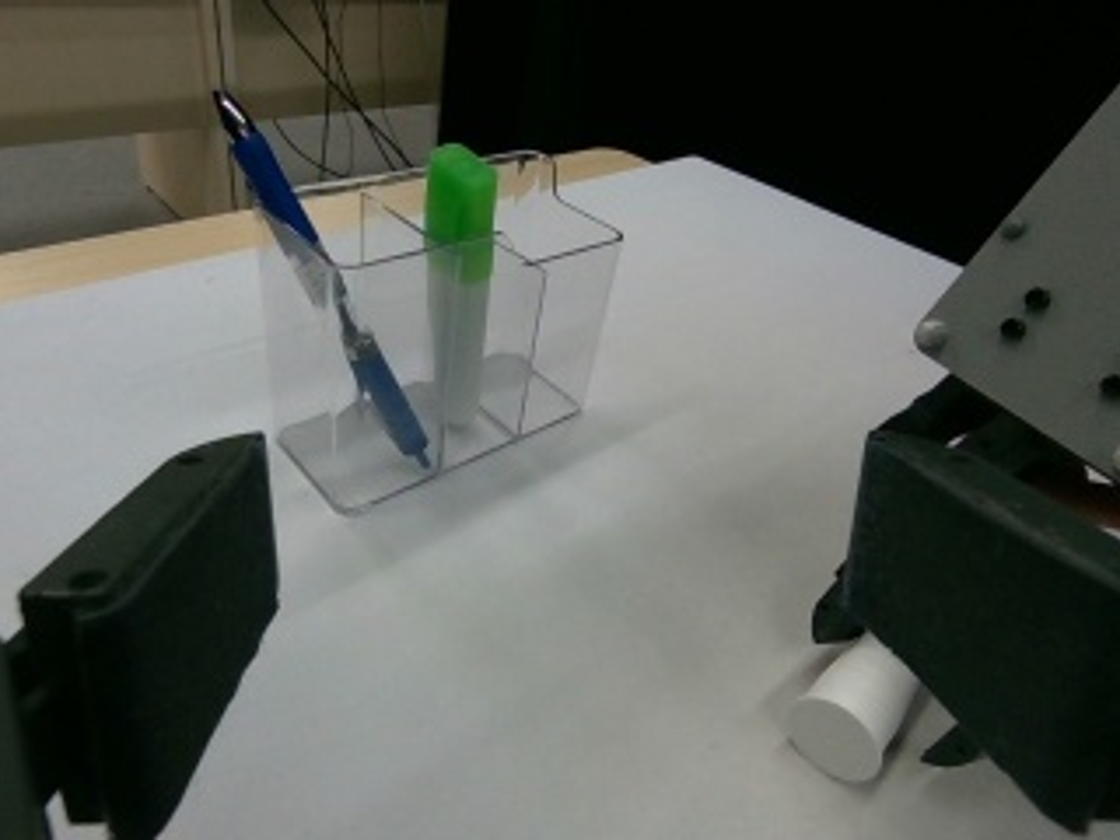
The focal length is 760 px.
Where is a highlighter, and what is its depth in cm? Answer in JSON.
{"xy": [460, 173], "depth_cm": 23.7}
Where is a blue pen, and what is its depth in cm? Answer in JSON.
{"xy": [253, 155], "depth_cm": 23.9}
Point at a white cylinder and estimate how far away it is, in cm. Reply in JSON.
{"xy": [845, 715], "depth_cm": 20.6}
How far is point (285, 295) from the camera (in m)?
0.256
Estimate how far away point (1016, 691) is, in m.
0.073
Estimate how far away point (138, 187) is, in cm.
213.0
